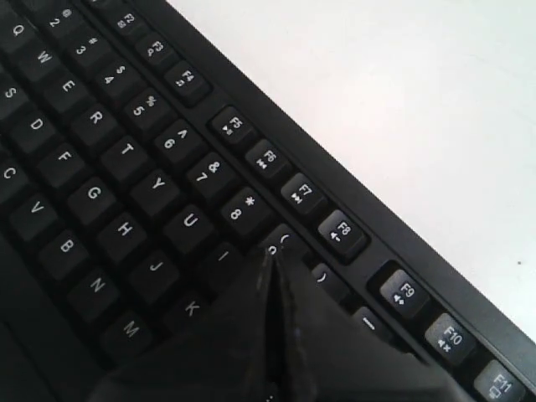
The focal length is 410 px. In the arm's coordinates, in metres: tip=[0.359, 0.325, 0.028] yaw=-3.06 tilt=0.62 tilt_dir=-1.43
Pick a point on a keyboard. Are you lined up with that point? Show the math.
Keyboard: pixel (146, 179)
Spot straight below the gripper: (273, 299)
Error right in the image: about -0.047 m
Error up in the image: about 0.043 m
Image right, in the arm's axes = (cos(yaw), sin(yaw)) = (cos(-3.06), sin(-3.06)) = (-0.997, -0.082)
Image up, in the arm's axes = (-sin(yaw), cos(yaw)) = (0.082, -0.997)
Move = error right * image right + error up * image up = -0.047 * (-0.997, -0.082) + 0.043 * (0.082, -0.997) = (0.050, -0.039) m
New position = tip + move = (0.359, 0.325) + (0.050, -0.039) = (0.409, 0.286) m
Length of the move = sqrt(0.050^2 + (-0.039)^2) = 0.063 m
Lined up (within 0.02 m)? 0.063 >= 0.02, so no
